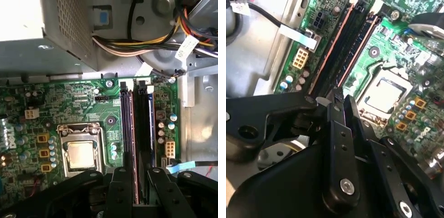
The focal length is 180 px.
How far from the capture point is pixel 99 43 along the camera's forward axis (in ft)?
0.62

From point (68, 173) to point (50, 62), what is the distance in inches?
5.74

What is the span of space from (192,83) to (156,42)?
0.212ft

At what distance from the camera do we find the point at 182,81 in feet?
0.68

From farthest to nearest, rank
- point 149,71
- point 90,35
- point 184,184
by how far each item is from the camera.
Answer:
point 149,71 → point 90,35 → point 184,184

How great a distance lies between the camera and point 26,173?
0.750ft

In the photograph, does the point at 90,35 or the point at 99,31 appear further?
the point at 99,31

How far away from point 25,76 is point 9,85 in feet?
0.07

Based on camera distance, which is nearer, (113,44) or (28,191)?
(113,44)

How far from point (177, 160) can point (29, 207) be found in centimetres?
17.6

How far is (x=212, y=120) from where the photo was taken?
0.22m

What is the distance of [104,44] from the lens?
0.19 m

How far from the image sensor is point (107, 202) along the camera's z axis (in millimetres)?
79

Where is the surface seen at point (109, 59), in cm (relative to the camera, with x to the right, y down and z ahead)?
(0.1, -5.9, 21.4)

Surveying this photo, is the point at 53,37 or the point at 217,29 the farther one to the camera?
the point at 217,29

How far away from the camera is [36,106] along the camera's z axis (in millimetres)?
217

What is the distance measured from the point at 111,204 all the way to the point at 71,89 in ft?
0.51

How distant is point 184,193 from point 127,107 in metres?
0.11

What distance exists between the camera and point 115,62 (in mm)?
214

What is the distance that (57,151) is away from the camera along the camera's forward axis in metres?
0.22

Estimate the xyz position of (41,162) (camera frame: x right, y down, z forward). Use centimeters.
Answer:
(-8.2, 6.5, 22.4)

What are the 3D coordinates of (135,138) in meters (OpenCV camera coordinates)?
(0.030, 0.033, 0.198)

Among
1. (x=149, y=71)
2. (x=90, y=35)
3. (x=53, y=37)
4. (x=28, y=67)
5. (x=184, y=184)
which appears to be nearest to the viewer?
(x=53, y=37)
